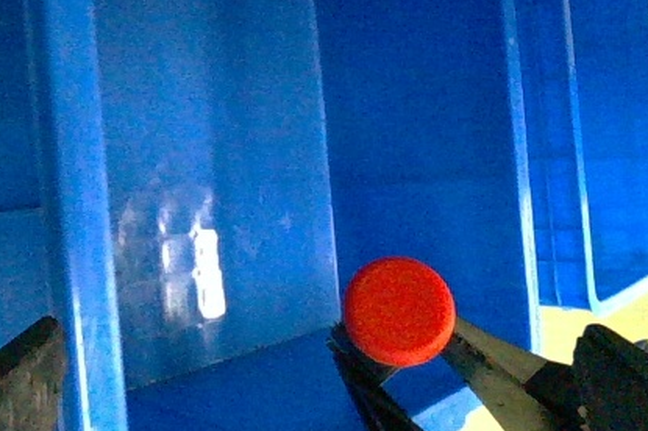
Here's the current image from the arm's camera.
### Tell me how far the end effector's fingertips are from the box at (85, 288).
11.1 cm

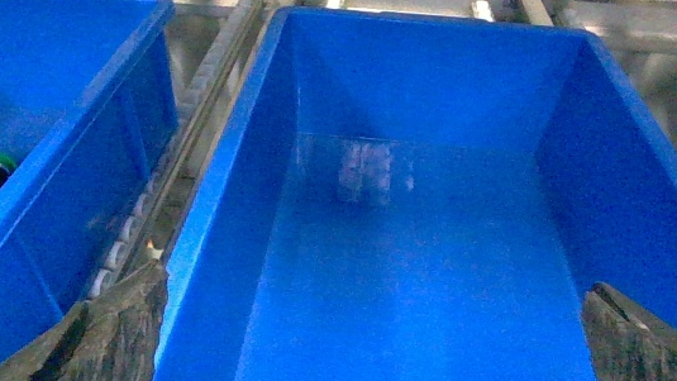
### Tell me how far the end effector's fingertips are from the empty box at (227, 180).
29.2 cm

